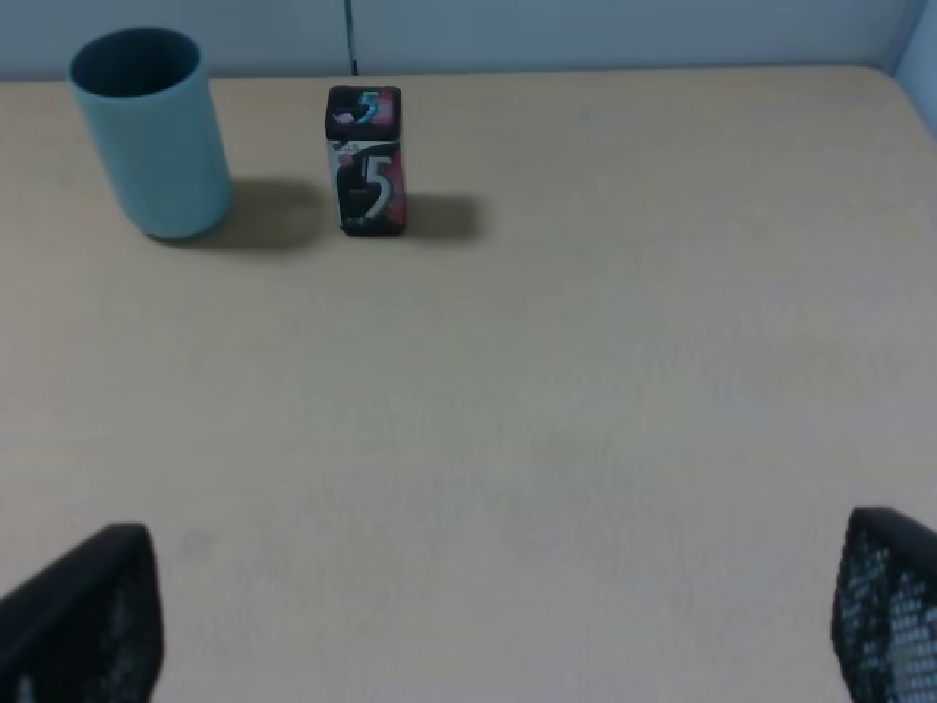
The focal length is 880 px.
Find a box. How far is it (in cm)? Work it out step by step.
Position in the image: (365, 160)
Edge pixels: (362, 87), (369, 236)
Size in pixels = sqrt((369 - 362)^2 + (236 - 87)^2) = 149 px
Real size ≈ 8.8 cm
Depth = focal length * real size / size in pixels = 880 * 8.8 / 149 = 52.0 cm
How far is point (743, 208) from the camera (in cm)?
56.2
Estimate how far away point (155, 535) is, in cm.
42.1
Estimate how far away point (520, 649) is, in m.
0.383
